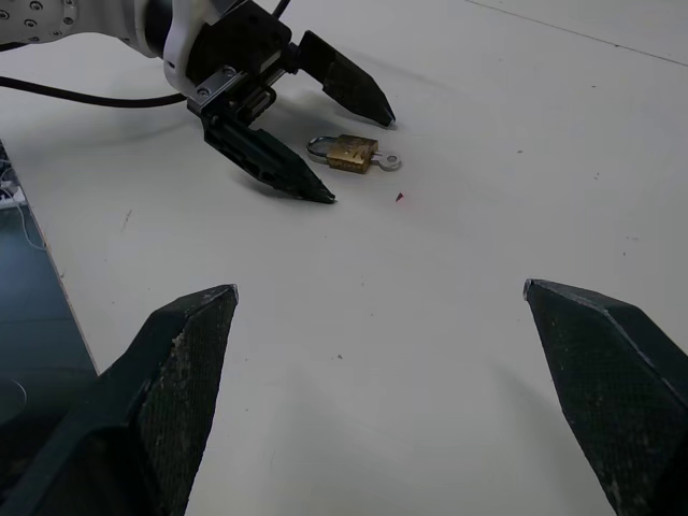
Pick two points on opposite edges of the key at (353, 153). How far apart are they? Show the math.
Actual size ~ 5.9 cm
Endpoints: (307, 145), (401, 162)
Size in the image = sqrt((401 - 307)**2 + (162 - 145)**2) = 96 px
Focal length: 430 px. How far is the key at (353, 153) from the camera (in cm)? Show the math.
Depth = focal length * actual size / size in the image = 430 * 5.9 / 96 = 26.4 cm
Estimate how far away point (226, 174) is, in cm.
25.7
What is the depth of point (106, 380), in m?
0.061
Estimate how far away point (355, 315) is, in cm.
18.6
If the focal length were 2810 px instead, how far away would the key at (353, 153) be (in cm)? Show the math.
Depth = focal length * actual size / size in the image = 2810 * 5.9 / 96 = 172.7 cm
